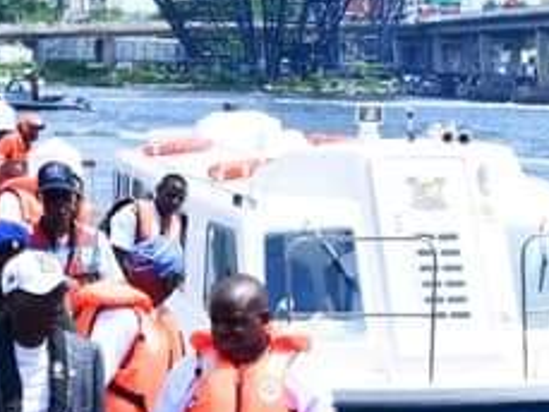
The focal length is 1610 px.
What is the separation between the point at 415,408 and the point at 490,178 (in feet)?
6.32

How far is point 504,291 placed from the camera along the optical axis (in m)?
10.3

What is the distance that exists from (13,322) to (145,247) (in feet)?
3.13

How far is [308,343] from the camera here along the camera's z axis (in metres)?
5.67

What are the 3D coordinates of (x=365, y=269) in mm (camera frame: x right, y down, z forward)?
(570, 405, 10284)

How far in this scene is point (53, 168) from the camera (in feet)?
25.3

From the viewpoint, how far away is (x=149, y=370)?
579 centimetres

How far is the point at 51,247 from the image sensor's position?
7.70 m

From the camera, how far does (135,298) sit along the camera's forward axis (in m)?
5.81

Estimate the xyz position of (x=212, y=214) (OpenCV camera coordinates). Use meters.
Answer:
(-0.45, 0.06, 11.34)

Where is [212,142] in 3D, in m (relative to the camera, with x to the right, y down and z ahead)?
(-0.60, -0.60, 15.37)

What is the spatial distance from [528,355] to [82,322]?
15.6 ft

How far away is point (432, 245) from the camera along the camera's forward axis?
33.3ft

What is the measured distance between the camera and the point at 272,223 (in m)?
10.5

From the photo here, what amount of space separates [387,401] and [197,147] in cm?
631

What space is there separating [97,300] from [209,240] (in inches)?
217

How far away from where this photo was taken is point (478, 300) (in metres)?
10.2
